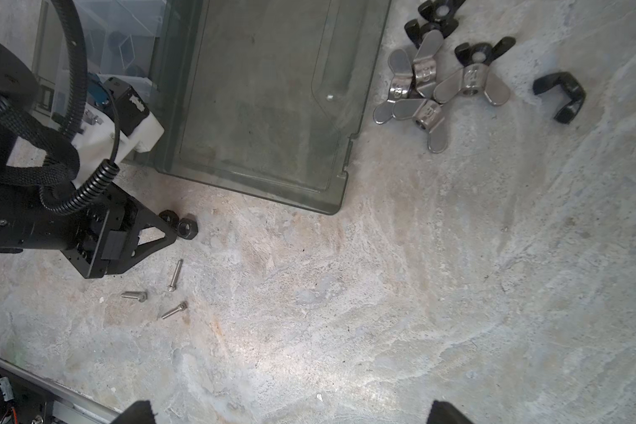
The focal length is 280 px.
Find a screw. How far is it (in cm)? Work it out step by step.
Position in the image: (173, 285)
Edge pixels: (170, 291), (182, 260)
Size in pixels = √((182 − 170)² + (291 − 260)²) = 33 px
Real size ≈ 3.7 cm
Depth = focal length × real size / size in pixels = 280 × 3.7 / 33 = 31.4 cm
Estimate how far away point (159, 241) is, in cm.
31.0
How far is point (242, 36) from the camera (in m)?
0.31
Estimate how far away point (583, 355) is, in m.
0.21
